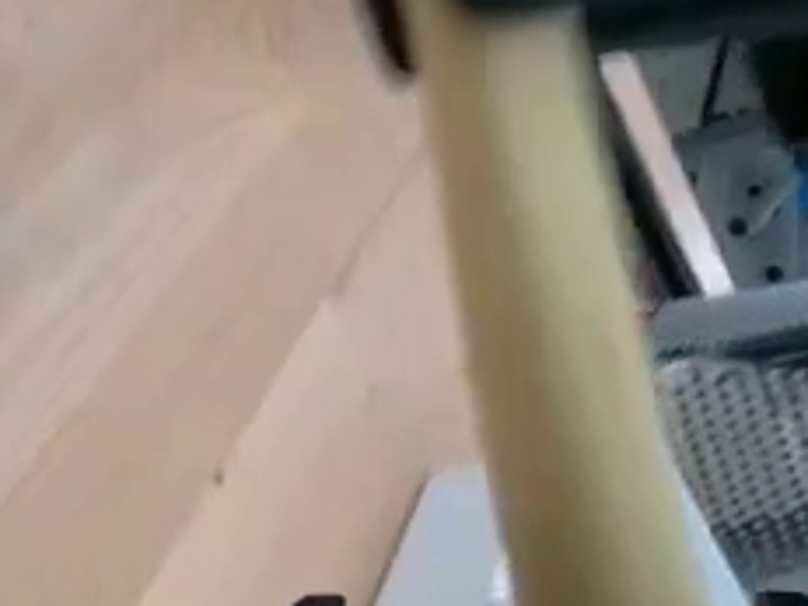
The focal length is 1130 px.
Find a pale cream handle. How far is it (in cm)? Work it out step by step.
Location: (613, 600)
Endpoints: (490, 477), (659, 431)
Size in the image = sqrt((659 - 490)**2 + (477 - 431)**2) = 175 px
Real size ~ 1.4 cm
Depth = focal length * real size / size in the image = 1130 * 1.4 / 175 = 9.0 cm
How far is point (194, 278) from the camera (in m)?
0.35
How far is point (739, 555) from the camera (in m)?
0.58
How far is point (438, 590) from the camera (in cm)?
37.1
